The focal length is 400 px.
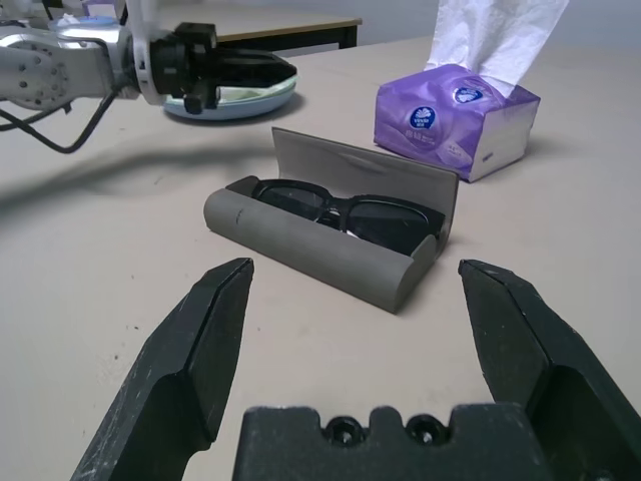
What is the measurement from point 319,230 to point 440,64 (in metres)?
0.24

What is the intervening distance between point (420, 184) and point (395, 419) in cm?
21.8

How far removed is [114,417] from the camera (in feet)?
0.22

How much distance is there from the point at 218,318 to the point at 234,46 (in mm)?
1266

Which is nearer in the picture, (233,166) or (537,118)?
(233,166)

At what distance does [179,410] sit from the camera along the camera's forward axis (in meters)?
0.08

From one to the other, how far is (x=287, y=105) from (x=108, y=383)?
451 mm

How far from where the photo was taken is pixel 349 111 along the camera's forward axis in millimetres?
526

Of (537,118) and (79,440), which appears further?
(537,118)

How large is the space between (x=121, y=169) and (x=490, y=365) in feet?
1.23

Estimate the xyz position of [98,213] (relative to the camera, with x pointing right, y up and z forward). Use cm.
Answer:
(-16.9, 1.9, 31.0)

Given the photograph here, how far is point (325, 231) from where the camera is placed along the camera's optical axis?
240 millimetres

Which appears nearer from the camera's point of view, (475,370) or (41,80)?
(475,370)

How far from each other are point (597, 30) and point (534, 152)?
1.09 meters

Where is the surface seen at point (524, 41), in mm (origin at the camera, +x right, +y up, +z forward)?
(182, 170, 340)

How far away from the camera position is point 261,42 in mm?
1235

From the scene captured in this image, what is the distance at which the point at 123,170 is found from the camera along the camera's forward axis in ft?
1.24

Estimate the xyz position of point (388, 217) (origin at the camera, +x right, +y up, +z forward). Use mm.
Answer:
(49, 14, 263)

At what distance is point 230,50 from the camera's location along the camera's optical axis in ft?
1.17

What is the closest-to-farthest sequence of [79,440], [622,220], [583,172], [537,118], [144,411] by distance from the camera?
1. [144,411]
2. [79,440]
3. [622,220]
4. [583,172]
5. [537,118]

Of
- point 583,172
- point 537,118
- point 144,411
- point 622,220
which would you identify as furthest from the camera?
point 537,118

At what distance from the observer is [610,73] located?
2.249 ft

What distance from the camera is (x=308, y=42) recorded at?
1.33 meters
